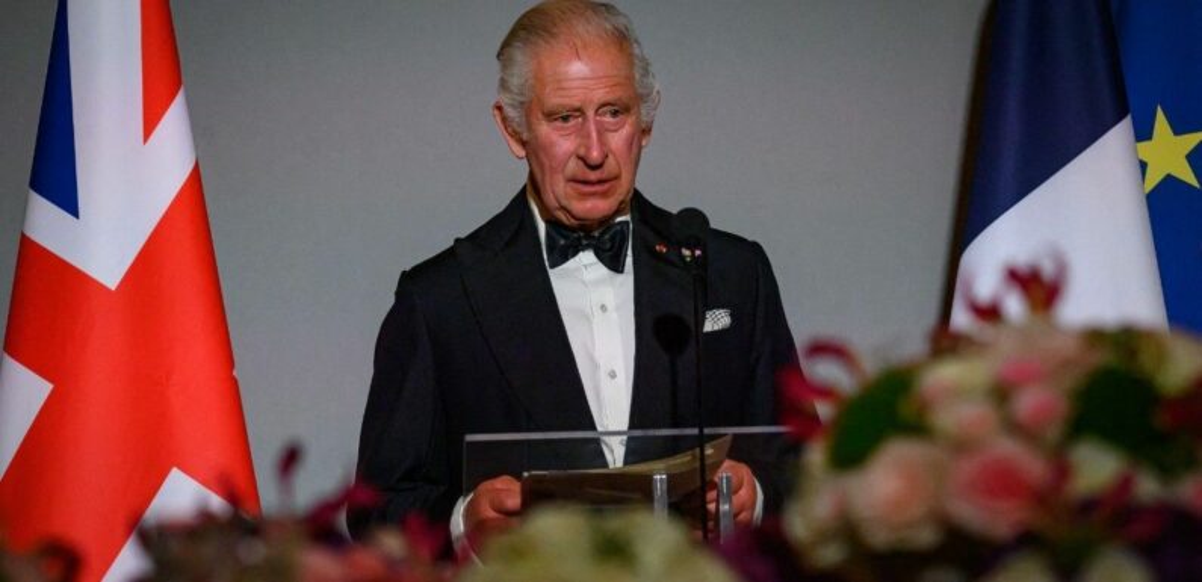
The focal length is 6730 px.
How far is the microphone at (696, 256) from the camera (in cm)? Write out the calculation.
Edge pixels: (701, 210), (701, 530)
True size across the line of sight ≈ 34.8 cm
Size in pixels = 530 - 210 = 320 px
Distance = focal length · true size / size in pixels = 6730 · 34.8 / 320 = 731.9 cm
